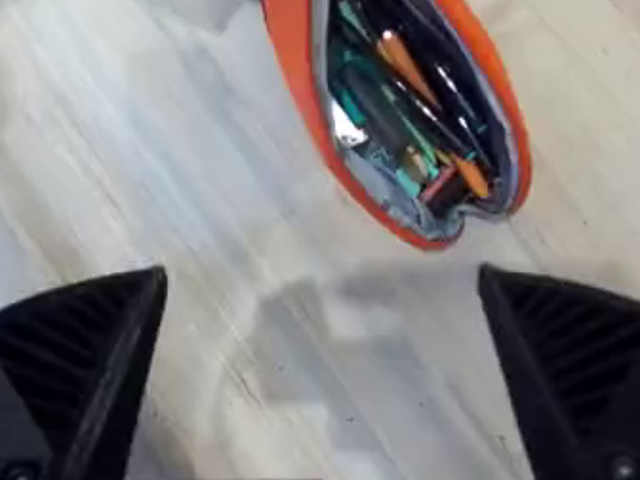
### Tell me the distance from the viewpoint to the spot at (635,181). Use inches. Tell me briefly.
I'd say 17.3 inches.

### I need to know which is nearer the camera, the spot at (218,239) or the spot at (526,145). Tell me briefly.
The spot at (526,145), it seems.

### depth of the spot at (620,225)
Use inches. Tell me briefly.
17.3 inches or so.

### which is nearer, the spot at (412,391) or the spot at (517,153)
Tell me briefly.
It looks like the spot at (517,153) is nearer.

